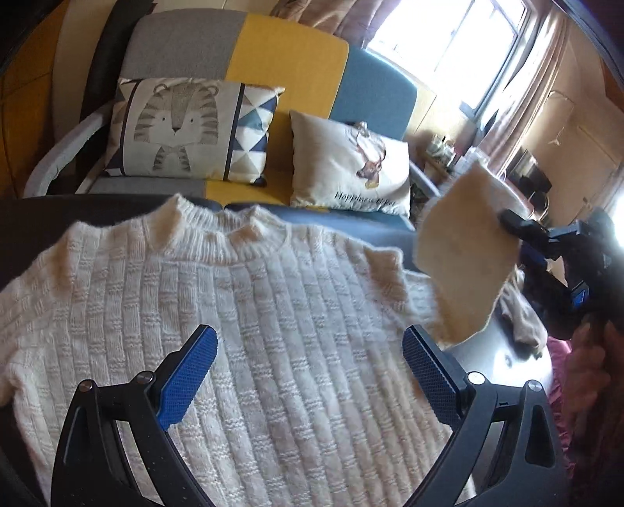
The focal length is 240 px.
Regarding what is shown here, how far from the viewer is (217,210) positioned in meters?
0.304

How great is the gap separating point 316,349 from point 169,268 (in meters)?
0.154

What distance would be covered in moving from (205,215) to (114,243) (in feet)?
0.372

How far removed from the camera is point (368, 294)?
0.889 ft

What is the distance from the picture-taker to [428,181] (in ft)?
2.726

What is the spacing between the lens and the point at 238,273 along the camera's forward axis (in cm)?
22.8

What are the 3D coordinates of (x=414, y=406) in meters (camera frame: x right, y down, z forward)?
(0.106, 0.145, 0.189)

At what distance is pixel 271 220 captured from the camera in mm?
286

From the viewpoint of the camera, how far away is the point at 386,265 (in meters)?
0.297

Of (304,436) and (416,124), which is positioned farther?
(416,124)

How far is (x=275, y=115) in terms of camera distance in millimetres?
662

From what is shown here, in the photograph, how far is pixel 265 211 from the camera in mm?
289

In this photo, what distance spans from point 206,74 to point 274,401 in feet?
2.664

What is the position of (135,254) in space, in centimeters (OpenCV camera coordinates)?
(-16.7, -0.6, 18.8)

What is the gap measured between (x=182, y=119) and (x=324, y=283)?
0.585 meters

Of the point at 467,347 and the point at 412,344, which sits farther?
the point at 467,347

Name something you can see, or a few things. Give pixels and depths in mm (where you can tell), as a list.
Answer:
- deer cushion (351, 171): 710 mm
- dark table (51, 218)
- sofa (296, 58): 570 mm
- sleeve (463, 257)
- tiger cushion (183, 129): 507 mm
- cream sweater (242, 312): 205 mm

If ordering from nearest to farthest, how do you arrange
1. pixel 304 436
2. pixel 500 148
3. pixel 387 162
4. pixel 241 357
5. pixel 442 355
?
pixel 442 355, pixel 304 436, pixel 241 357, pixel 387 162, pixel 500 148
